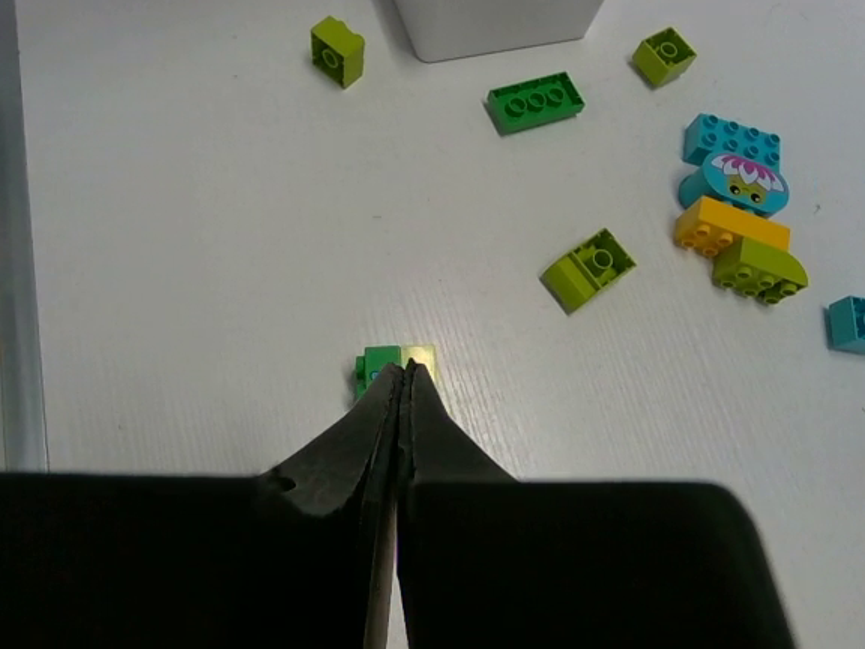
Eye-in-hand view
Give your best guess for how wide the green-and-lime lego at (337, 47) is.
4.0 cm.
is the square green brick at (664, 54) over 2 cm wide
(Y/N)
Y.
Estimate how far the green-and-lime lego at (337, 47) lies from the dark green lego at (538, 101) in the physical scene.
14.7 cm.
